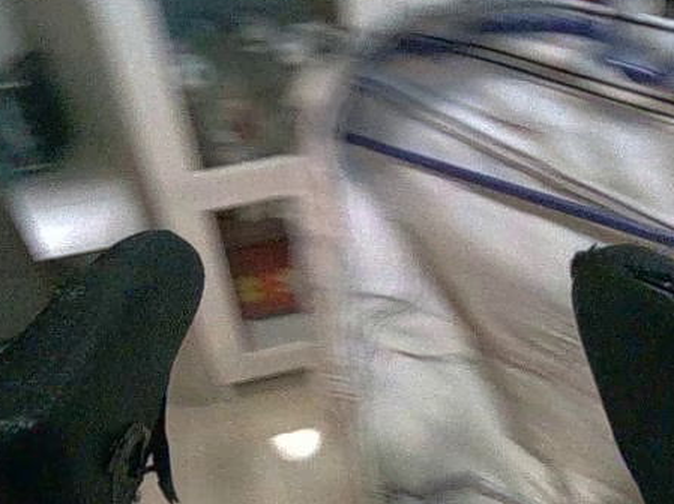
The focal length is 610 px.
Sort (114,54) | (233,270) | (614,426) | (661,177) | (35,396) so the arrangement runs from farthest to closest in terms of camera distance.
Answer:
(233,270) > (114,54) > (661,177) > (614,426) > (35,396)

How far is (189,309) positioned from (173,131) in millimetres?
729

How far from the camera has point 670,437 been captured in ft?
0.251

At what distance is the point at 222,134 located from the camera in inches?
32.94

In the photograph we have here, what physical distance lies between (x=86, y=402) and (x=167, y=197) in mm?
796

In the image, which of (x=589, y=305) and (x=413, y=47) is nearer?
(x=589, y=305)

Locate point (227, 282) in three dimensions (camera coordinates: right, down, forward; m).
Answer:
(-0.163, 0.045, 0.917)

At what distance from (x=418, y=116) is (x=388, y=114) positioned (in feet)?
0.049

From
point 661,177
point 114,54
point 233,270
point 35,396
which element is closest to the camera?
point 35,396

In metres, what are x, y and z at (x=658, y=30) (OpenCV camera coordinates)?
(0.122, -0.084, 0.226)

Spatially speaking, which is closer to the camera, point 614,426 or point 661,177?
point 614,426

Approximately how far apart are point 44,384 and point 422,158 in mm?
264

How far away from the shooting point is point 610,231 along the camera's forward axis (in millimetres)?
272

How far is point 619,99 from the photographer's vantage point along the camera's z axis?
0.250 meters

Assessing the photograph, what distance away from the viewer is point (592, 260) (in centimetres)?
9.6

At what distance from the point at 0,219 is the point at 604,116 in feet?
3.324

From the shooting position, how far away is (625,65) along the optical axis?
0.792 feet

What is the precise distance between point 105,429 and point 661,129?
24.5 centimetres

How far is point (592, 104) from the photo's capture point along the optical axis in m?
0.257

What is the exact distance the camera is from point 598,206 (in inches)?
10.68

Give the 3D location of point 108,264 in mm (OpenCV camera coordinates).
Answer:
(-31, 2, 84)

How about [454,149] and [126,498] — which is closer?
[126,498]

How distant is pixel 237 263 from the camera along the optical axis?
0.952 metres
